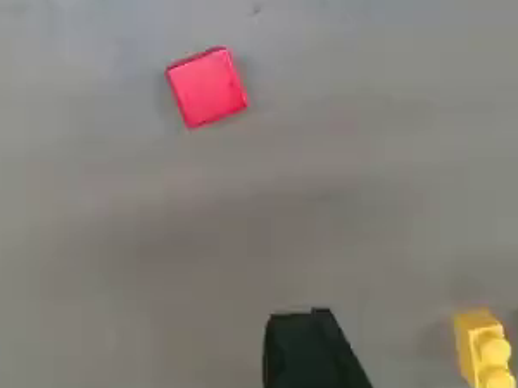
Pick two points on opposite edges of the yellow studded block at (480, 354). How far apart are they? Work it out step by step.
Physical span ≈ 4.6 cm
Opposite edges: (458, 358), (509, 350)
Span in pixels = √((509 − 458)² + (358 − 350)²) = 52 px
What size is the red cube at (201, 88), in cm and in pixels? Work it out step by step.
Physical span ≈ 5.5 cm
Opposite edges: (176, 99), (239, 74)
Span in pixels = √((239 − 176)² + (99 − 74)²) = 68 px
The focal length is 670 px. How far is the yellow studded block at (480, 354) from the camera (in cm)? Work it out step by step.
Depth = focal length × physical span ÷ span in pixels = 670 × 4.6 ÷ 52 = 59.3 cm
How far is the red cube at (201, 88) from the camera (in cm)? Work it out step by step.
Depth = focal length × physical span ÷ span in pixels = 670 × 5.5 ÷ 68 = 54.2 cm
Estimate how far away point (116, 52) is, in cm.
59.8
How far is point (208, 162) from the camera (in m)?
0.611
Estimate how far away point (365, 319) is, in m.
0.631
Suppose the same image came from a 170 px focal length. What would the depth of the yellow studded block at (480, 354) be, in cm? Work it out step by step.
Depth = focal length × physical span ÷ span in pixels = 170 × 4.6 ÷ 52 = 15.0 cm
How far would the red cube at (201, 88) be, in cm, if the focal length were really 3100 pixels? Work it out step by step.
Depth = focal length × physical span ÷ span in pixels = 3100 × 5.5 ÷ 68 = 250.7 cm
